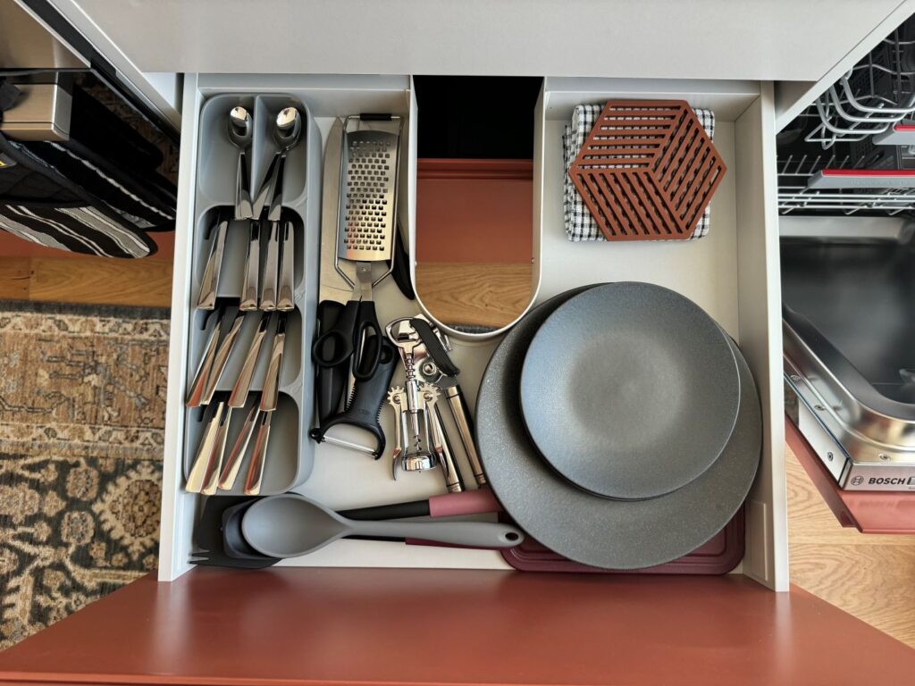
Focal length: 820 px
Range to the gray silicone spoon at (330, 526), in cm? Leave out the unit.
81.4

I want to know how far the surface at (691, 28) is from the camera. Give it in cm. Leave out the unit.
64.4

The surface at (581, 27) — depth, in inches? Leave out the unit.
25.3

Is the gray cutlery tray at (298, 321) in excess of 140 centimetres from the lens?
No.

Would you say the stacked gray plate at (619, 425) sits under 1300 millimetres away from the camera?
Yes.

